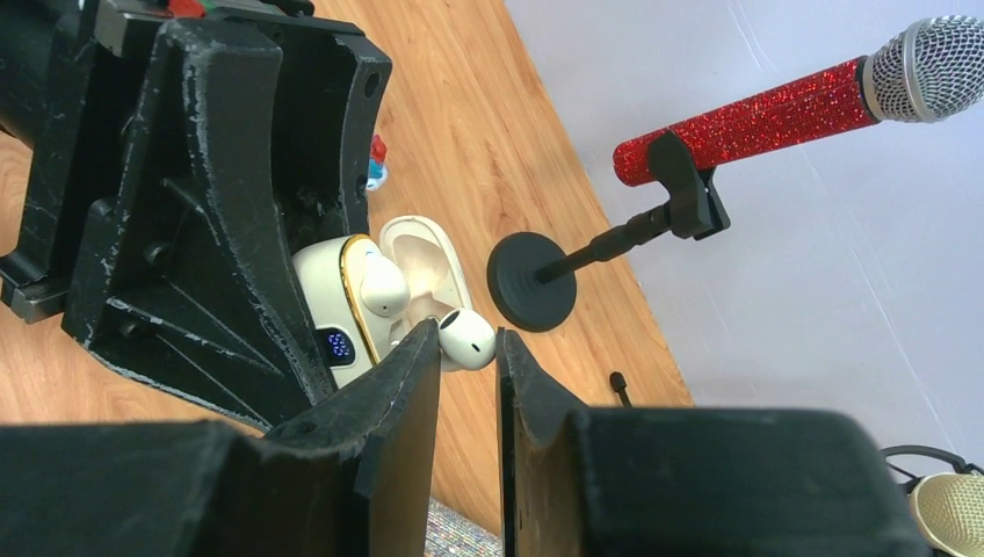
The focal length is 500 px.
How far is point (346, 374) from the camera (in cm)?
14.1
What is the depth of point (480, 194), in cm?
54.6
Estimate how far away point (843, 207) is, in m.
0.44
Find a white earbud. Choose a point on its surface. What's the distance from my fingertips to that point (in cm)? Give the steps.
Where the fingertips would meet: at (467, 336), depth ~ 14.9 cm
White earbud: at (465, 333), depth ~ 13.9 cm
Ahead = object depth - fingertip depth = 13.9 - 14.9 = -1.0 cm
Right of the fingertips ~ 0.0 cm
Down from the fingertips ~ -0.2 cm
Straight-line distance = sqrt(ahead**2 + right**2 + down**2) = sqrt((-1.0)**2 + 0.0**2 + (-0.2)**2) = 1.0 cm
